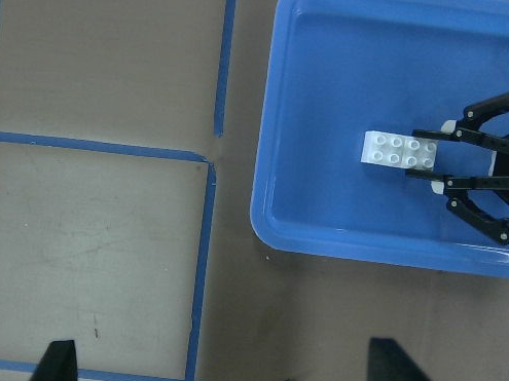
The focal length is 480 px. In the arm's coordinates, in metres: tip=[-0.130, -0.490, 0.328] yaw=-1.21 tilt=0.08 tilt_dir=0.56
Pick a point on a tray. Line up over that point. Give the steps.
Tray: pixel (350, 59)
Spot straight below the gripper: (205, 218)
Offset right in the image ~ 0.149 m
Offset up in the image ~ 0.163 m
Image right, in the arm's axes = (cos(yaw), sin(yaw)) = (cos(-1.21), sin(-1.21)) = (0.353, -0.936)
Image up, in the arm's axes = (-sin(yaw), cos(yaw)) = (0.936, 0.353)
Move = offset right * image right + offset up * image up = 0.149 * (0.353, -0.936) + 0.163 * (0.936, 0.353) = (0.205, -0.082) m
Goal = tip + move = (-0.130, -0.490) + (0.205, -0.082) = (0.075, -0.572) m
Length of the move = sqrt(0.205**2 + (-0.082)**2) = 0.221 m
Lined up already (within 0.02 m)? 0.221 >= 0.02, so no
